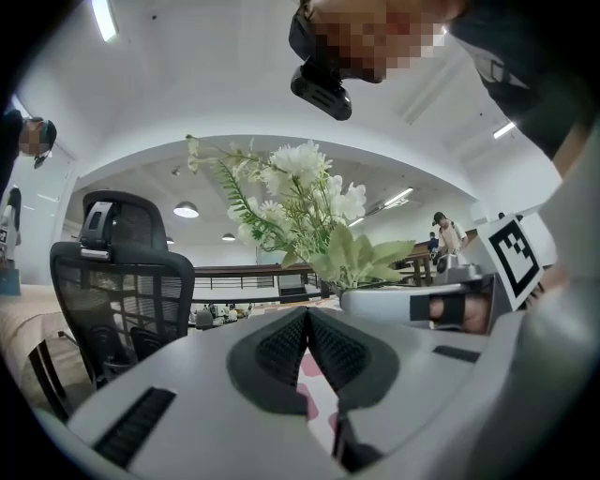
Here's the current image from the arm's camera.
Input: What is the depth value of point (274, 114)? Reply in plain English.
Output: Point (274, 114) sits about 3.7 ft away.
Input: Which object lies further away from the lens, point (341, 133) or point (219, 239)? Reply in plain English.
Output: Point (219, 239) is deeper.
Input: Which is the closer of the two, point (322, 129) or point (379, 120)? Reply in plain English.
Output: The nearer one is point (322, 129).
